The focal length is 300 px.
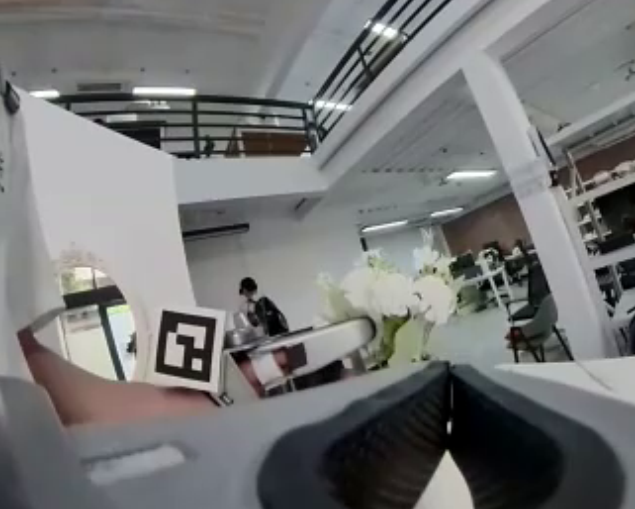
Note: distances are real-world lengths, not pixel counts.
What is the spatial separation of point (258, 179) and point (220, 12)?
339.6cm

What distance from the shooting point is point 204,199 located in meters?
3.249

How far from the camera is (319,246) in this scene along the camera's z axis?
15.844ft

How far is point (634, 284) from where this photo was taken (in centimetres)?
143.9

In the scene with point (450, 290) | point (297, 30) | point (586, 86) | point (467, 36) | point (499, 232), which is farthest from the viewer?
point (499, 232)

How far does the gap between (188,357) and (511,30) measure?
7.335 ft

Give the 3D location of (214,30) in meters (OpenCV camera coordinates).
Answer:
(-2.106, -3.723, 4.724)

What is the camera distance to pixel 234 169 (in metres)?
3.399

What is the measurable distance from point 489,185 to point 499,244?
118.8cm

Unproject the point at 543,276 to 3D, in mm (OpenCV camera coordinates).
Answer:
(2252, 289, 2469)

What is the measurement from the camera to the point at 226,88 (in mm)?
6216

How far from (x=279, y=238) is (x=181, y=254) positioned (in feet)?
10.221

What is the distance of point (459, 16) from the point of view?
1524 millimetres

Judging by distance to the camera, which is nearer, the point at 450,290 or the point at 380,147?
the point at 450,290

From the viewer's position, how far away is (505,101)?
1469 millimetres

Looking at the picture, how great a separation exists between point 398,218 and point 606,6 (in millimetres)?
4127

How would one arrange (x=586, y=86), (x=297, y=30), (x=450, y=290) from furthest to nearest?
(x=297, y=30)
(x=586, y=86)
(x=450, y=290)

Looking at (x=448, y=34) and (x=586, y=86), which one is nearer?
(x=448, y=34)

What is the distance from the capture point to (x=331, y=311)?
290mm

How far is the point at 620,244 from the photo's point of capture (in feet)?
3.895

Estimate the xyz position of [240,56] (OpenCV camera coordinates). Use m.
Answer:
(-1.739, -3.656, 5.378)

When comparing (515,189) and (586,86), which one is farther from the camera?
(586,86)

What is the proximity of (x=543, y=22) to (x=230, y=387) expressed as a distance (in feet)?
7.669
